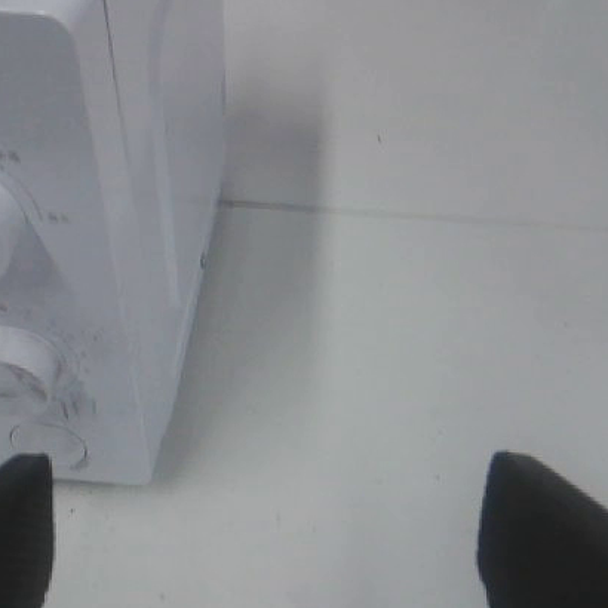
* **fingers to the round button at (51, 439) forward along the tool axis:** 20cm.
* **required lateral move for the round button at (51, 439):** Left.
